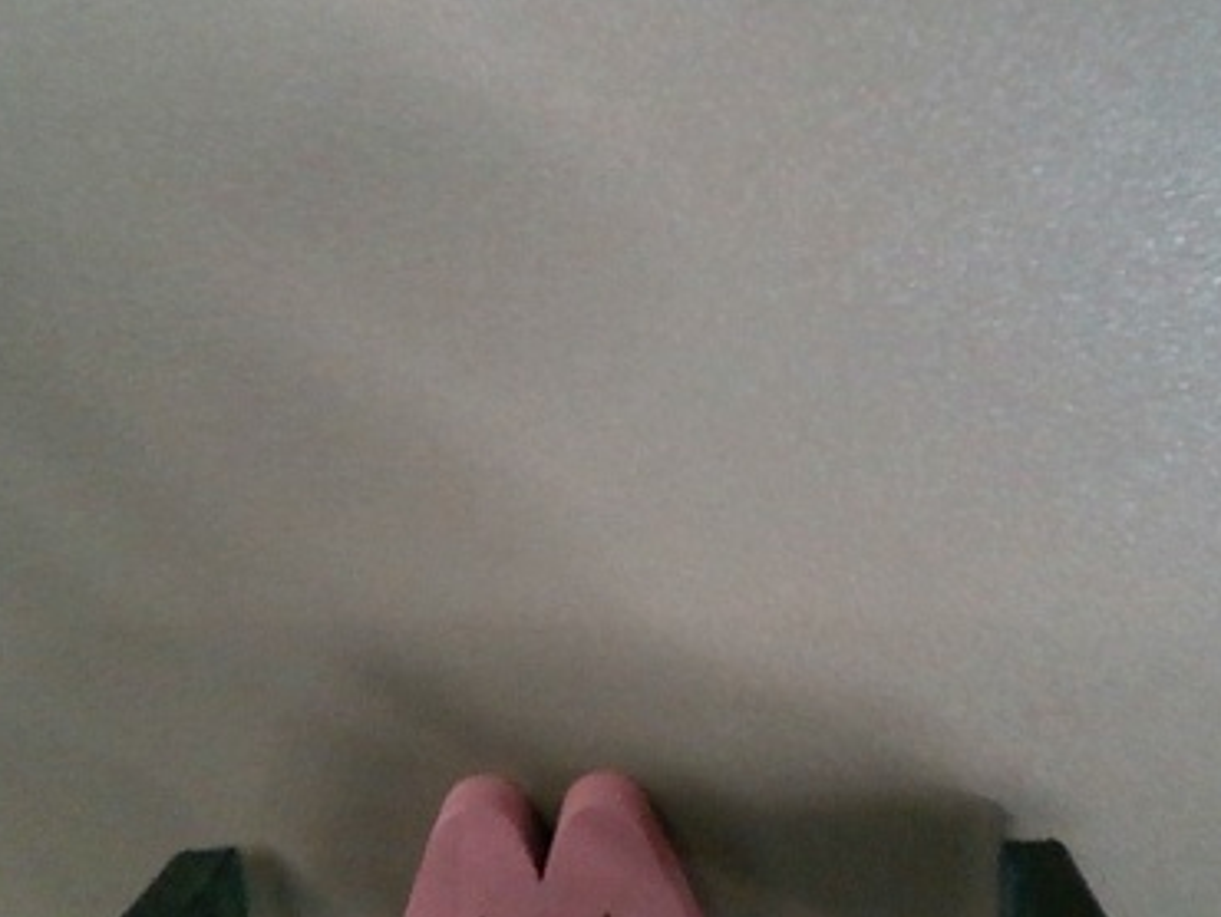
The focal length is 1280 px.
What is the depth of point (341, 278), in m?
0.143
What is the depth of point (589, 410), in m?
0.145
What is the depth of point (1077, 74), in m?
0.140
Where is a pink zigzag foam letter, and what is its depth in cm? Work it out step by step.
Location: (612, 872)
Edge pixels: (414, 891), (688, 884)
Span in pixels = √((688 − 414)² + (891 − 884)²) = 274 px
Real span ≈ 3.1 cm
Depth = focal length × real span ÷ span in pixels = 1280 × 3.1 ÷ 274 = 14.5 cm
